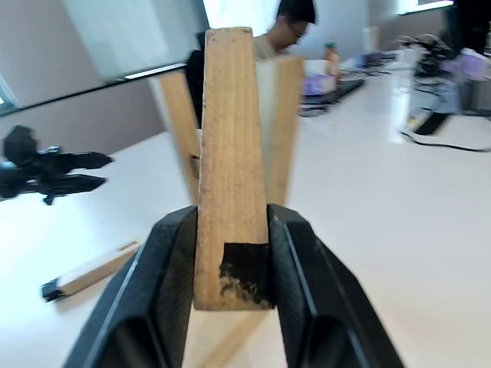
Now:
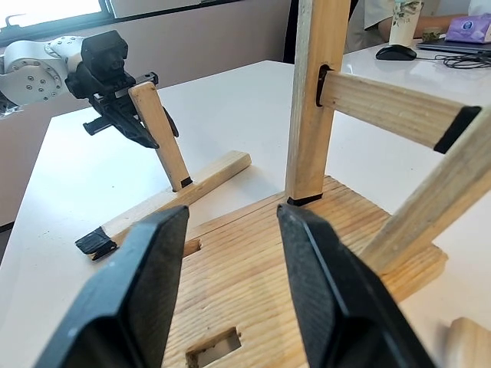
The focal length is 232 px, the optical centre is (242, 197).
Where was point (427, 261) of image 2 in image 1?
hidden
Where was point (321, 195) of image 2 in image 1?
hidden
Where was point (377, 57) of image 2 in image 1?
hidden
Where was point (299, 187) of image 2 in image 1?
hidden
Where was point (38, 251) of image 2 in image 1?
out of view
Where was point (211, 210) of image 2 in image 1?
hidden
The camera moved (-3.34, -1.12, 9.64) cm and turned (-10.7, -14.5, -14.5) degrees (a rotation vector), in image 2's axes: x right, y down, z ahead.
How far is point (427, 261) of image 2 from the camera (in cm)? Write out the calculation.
In image 1: hidden, so can't triangulate
Estimated depth ≈ 17.1 cm
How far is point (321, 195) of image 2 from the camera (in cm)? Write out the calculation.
In image 1: hidden, so can't triangulate
Estimated depth ≈ 23.7 cm
